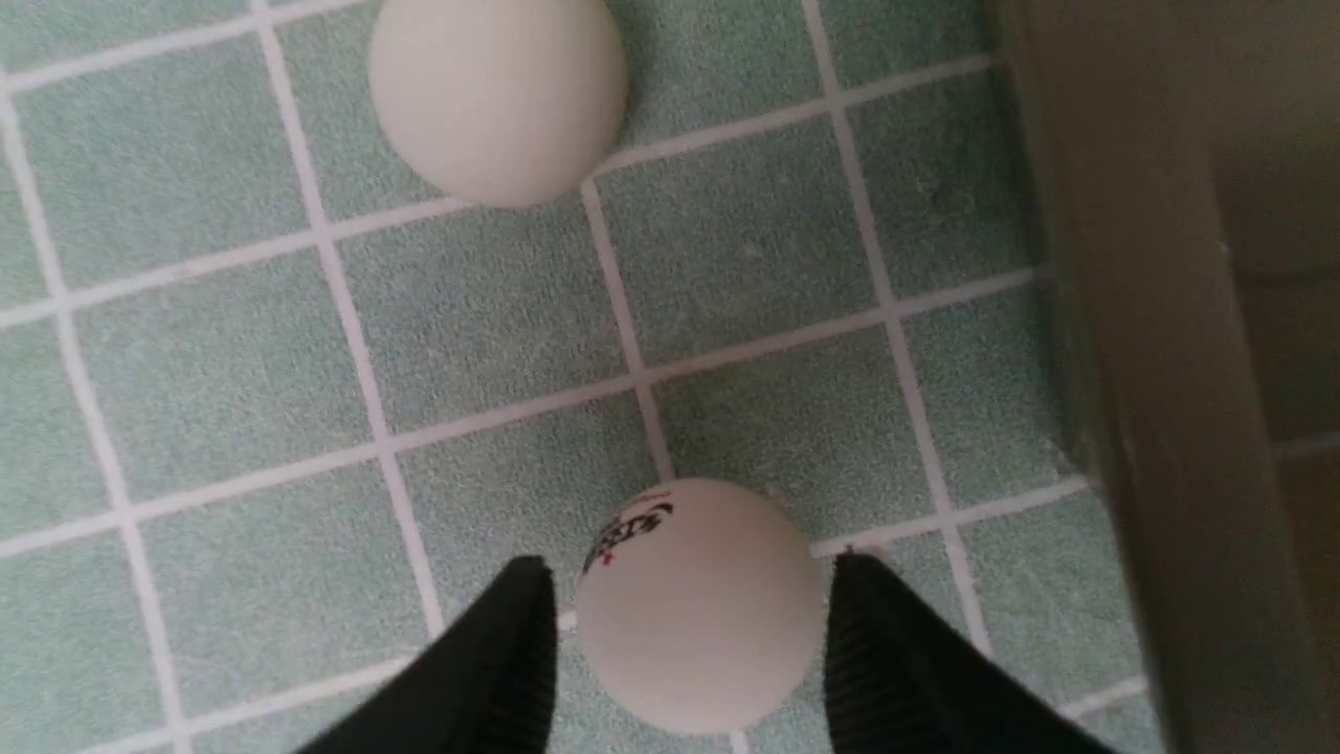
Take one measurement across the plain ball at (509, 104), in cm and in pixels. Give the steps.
Real size: about 4.0 cm
Opposite edges: (374, 104), (626, 104)
Apparent size = 626 - 374 = 252 px
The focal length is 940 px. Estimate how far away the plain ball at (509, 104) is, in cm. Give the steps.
Depth = focal length * real size / apparent size = 940 * 4.0 / 252 = 14.9 cm
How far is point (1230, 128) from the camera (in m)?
0.18
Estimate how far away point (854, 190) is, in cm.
17.8
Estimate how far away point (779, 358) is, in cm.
17.7
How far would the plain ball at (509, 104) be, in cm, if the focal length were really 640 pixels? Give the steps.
Depth = focal length * real size / apparent size = 640 * 4.0 / 252 = 10.2 cm
